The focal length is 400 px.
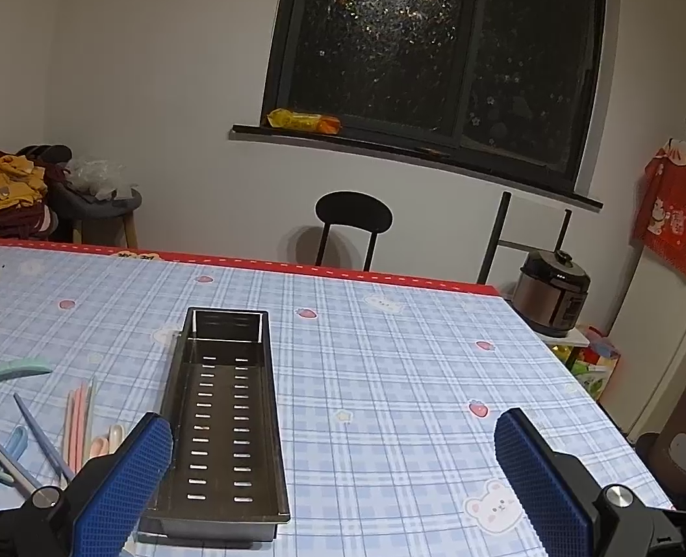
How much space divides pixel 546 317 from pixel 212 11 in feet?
5.194

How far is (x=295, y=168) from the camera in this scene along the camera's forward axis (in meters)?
1.357

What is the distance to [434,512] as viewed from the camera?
0.948 feet

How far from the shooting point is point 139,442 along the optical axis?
8.2 centimetres

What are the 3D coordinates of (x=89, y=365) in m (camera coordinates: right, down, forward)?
(-0.281, 0.094, 0.372)

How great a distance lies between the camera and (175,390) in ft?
1.072

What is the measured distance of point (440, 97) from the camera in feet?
4.697

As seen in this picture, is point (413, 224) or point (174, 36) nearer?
point (174, 36)

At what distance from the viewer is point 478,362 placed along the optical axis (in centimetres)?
52.3

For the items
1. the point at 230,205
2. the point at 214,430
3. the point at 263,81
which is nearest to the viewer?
the point at 214,430

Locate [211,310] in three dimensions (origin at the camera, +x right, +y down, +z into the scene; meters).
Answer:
(-0.155, 0.037, 0.454)

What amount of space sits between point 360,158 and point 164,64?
78.2 cm

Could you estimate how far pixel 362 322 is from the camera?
0.576 metres

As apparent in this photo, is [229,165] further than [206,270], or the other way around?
[229,165]

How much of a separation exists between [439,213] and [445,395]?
1.142 meters

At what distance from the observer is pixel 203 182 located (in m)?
1.328

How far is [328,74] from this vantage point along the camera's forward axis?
1.336 meters

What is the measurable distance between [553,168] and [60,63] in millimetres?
2102

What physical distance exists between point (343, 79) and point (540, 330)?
1163 mm

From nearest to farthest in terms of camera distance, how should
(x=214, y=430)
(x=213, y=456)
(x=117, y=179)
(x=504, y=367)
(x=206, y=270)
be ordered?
(x=213, y=456)
(x=214, y=430)
(x=504, y=367)
(x=206, y=270)
(x=117, y=179)

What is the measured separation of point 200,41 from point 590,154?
5.467ft

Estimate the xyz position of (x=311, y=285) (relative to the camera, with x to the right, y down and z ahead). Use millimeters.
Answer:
(-52, 11, 658)

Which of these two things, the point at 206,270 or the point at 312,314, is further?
the point at 206,270
